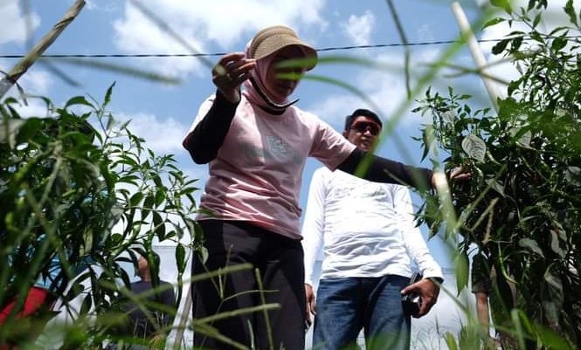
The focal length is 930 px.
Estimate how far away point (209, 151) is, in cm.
274.3
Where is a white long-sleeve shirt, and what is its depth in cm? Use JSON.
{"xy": [362, 229], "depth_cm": 405.1}
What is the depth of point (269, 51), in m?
2.927
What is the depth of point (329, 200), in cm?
426.1
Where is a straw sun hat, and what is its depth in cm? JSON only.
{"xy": [278, 43], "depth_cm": 294.6}
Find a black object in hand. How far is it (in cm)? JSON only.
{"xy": [412, 298], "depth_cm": 393.3}
